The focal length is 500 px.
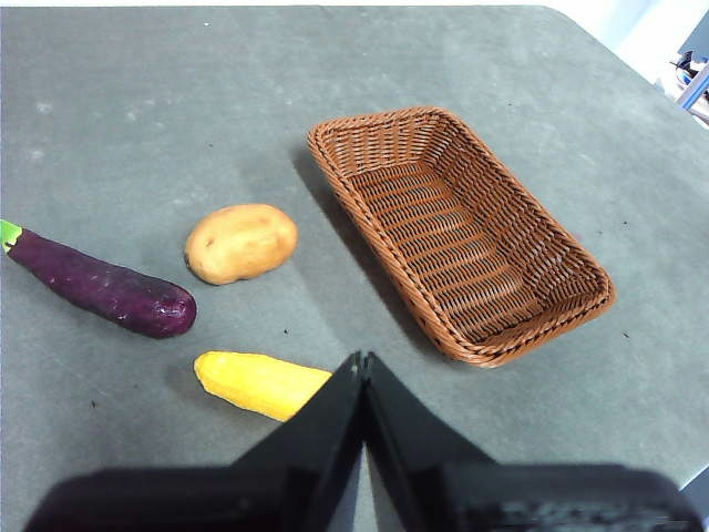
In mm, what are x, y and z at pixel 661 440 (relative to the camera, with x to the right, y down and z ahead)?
(264, 153, 445)

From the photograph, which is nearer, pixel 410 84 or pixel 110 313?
pixel 110 313

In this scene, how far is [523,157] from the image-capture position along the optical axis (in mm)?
667

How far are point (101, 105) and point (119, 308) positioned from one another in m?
0.278

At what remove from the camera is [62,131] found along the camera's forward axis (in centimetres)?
49.2

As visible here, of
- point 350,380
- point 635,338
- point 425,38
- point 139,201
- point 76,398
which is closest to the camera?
point 350,380

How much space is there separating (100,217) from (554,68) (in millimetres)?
748

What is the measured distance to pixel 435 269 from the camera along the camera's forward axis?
48.8 centimetres

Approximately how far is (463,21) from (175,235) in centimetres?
67.3

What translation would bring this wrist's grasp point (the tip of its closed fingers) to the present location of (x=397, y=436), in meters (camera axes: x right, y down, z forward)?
(0.006, 0.002, -0.046)

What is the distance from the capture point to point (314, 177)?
1.781 ft

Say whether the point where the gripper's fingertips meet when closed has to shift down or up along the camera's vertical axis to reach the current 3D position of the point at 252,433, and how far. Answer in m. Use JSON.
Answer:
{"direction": "down", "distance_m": 0.092}

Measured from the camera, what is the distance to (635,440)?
0.439 m

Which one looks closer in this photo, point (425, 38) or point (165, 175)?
point (165, 175)

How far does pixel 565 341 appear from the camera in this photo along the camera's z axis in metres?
0.487

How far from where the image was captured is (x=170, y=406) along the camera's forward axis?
0.357 m

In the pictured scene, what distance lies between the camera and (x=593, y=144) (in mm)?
731

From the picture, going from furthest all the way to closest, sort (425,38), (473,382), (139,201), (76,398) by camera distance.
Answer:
(425,38) → (139,201) → (473,382) → (76,398)

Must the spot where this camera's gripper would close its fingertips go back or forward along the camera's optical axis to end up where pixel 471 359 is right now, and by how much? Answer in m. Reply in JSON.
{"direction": "forward", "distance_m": 0.240}

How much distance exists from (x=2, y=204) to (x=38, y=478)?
240mm

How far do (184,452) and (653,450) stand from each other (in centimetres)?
38.4

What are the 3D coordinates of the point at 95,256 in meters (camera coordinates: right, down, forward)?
(-0.220, -0.008, 0.417)

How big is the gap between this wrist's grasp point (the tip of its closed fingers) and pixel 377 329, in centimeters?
31.1

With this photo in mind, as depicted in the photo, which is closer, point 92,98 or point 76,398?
point 76,398

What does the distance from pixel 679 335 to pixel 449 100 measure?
41.2 cm

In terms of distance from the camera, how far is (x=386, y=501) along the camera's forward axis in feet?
0.309

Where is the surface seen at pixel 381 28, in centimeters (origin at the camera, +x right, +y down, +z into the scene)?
(2.9, -37.1, 78.6)
